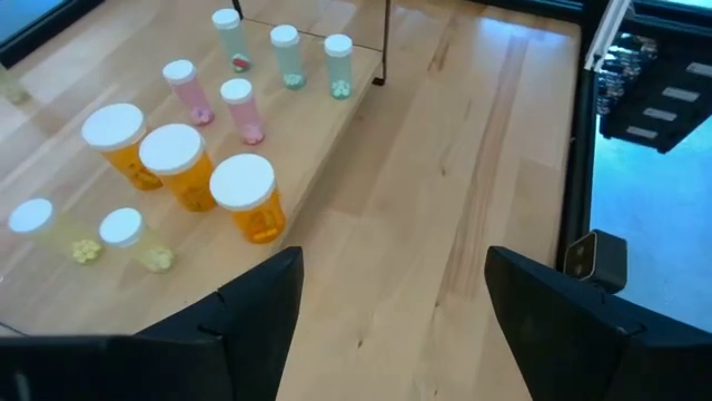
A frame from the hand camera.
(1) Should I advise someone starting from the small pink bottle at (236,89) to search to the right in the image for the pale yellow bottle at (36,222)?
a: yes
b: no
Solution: b
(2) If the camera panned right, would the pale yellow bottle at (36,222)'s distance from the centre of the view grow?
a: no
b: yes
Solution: b
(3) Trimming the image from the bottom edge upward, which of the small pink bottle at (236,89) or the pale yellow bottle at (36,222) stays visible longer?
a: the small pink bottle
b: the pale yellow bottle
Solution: a
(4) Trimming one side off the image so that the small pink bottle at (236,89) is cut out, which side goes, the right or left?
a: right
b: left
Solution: b
